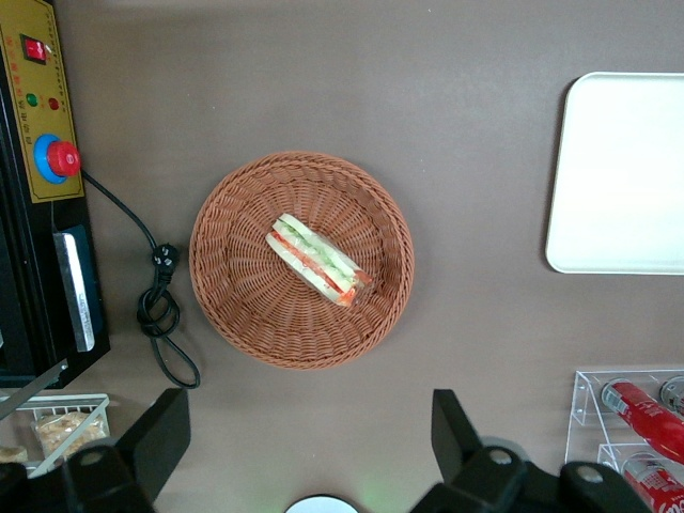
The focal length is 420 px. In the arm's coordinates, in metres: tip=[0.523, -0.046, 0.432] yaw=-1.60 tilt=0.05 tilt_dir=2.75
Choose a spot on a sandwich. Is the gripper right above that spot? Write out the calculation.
Sandwich: at (317, 258)
Where the gripper would land: (339, 236)
Error right in the image: about -0.024 m
Error up in the image: about -0.015 m
Image right, in the arm's axes = (cos(yaw), sin(yaw)) = (cos(-1.60), sin(-1.60)) = (-0.029, -1.000)
Image up, in the arm's axes = (-sin(yaw), cos(yaw)) = (1.000, -0.029)
Move = error right * image right + error up * image up = -0.024 * (-0.029, -1.000) + (-0.015) * (1.000, -0.029) = (-0.014, 0.024) m
New position = tip + move = (0.523, -0.046) + (-0.014, 0.024) = (0.509, -0.022) m
Length of the move = sqrt((-0.014)^2 + 0.024^2) = 0.028 m
Lined up (within 0.02 m)? 0.028 >= 0.02, so no
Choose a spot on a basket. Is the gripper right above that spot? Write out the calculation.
Basket: at (239, 310)
Where the gripper would land: (339, 236)
Error right in the image: about -0.143 m
Error up in the image: about -0.105 m
Image right, in the arm's axes = (cos(yaw), sin(yaw)) = (cos(-1.60), sin(-1.60)) = (-0.029, -1.000)
Image up, in the arm's axes = (-sin(yaw), cos(yaw)) = (1.000, -0.029)
Move = error right * image right + error up * image up = -0.143 * (-0.029, -1.000) + (-0.105) * (1.000, -0.029) = (-0.101, 0.146) m
New position = tip + move = (0.523, -0.046) + (-0.101, 0.146) = (0.422, 0.100) m
Length of the move = sqrt((-0.101)^2 + 0.146^2) = 0.178 m
Lined up (within 0.02 m)? 0.178 >= 0.02, so no
